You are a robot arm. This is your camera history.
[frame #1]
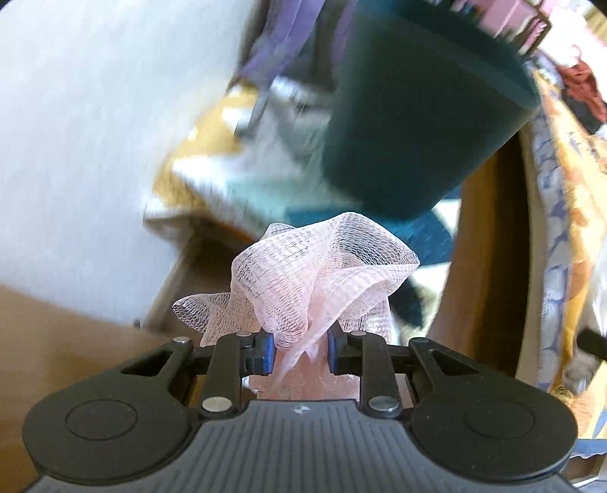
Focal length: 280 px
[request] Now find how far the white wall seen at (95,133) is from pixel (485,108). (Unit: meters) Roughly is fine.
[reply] 0.43 m
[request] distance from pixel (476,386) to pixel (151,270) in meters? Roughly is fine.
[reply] 0.62 m
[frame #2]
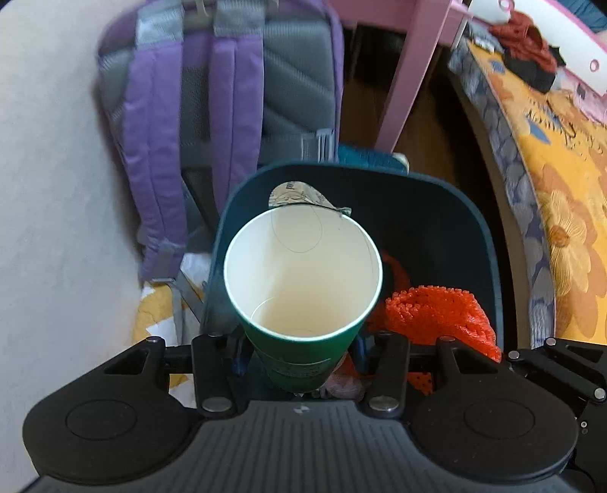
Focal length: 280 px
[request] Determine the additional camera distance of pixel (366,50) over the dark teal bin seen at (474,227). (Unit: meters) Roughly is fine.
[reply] 1.14 m
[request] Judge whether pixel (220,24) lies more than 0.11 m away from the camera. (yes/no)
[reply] yes
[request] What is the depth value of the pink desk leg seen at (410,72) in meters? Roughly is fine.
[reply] 0.45 m
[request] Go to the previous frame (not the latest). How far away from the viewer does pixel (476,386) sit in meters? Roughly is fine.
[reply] 0.06 m
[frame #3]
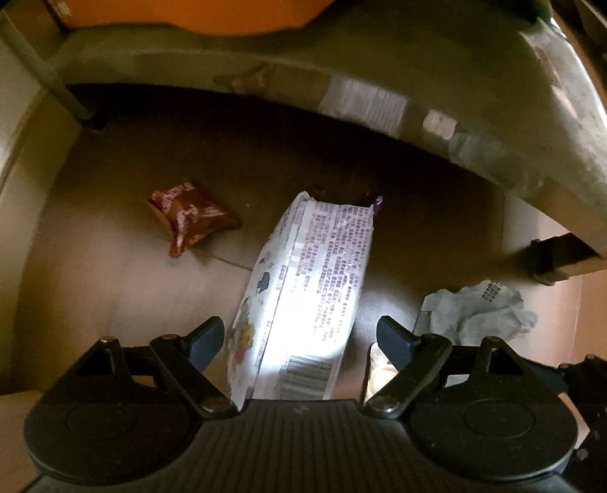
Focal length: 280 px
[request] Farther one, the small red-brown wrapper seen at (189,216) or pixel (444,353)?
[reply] the small red-brown wrapper seen at (189,216)
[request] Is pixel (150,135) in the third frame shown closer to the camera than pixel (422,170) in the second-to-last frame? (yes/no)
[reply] yes
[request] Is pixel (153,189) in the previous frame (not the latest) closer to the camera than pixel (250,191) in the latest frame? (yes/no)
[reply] no
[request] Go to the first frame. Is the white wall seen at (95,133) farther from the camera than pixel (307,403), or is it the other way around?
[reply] the white wall seen at (95,133)
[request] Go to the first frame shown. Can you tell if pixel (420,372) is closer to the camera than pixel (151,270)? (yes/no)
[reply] yes
